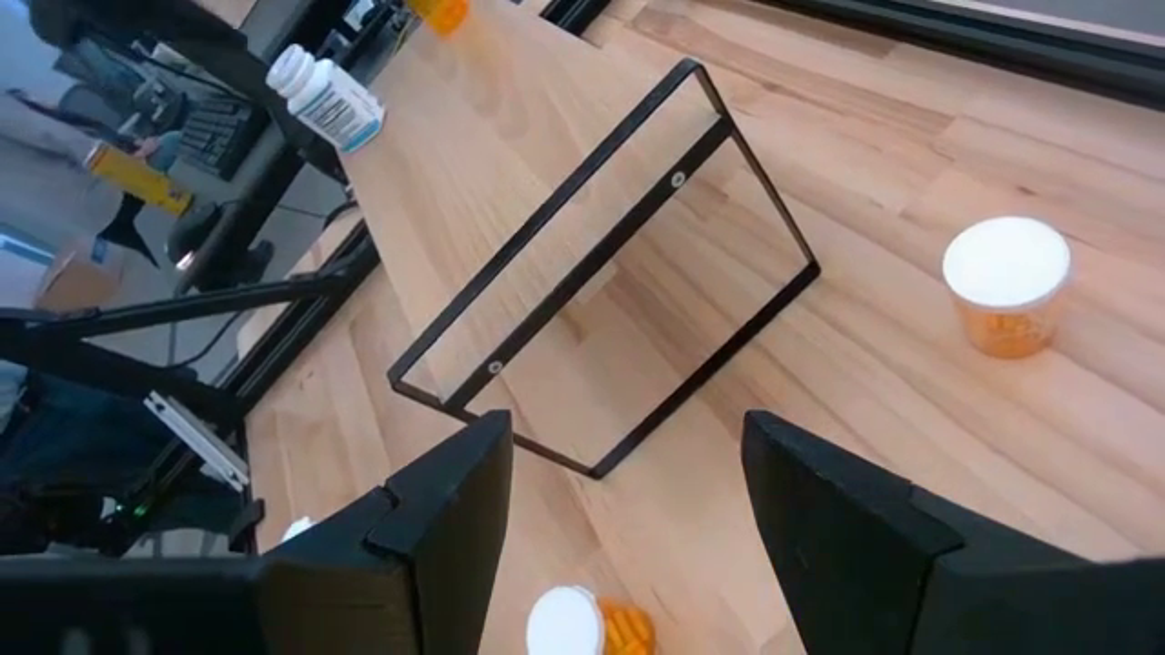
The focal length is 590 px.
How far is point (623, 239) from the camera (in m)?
0.29
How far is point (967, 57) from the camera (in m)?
0.38
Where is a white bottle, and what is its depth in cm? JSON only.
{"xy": [334, 102], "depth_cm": 48.3}
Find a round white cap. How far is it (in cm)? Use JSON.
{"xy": [1009, 255], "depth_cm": 25.4}
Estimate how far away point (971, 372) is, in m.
0.30
